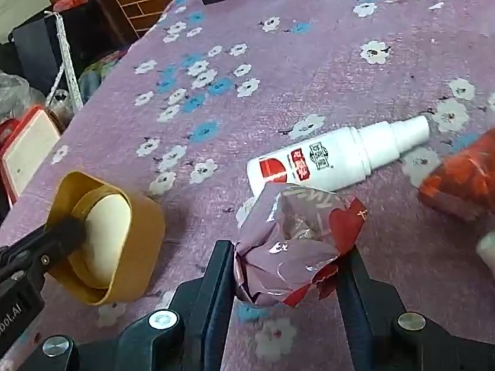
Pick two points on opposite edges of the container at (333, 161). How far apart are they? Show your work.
Real span ≈ 9.7 cm
Edges: (251, 188), (429, 129)
Span in pixels = √((429 - 251)² + (188 - 129)²) = 188 px
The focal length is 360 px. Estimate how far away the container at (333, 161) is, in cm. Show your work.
Depth = focal length · real span / span in pixels = 360 · 9.7 / 188 = 18.6 cm
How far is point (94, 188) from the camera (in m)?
0.188
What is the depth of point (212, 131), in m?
0.264
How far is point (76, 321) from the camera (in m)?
0.183
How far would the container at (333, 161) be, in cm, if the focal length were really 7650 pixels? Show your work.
Depth = focal length · real span / span in pixels = 7650 · 9.7 / 188 = 394.7 cm
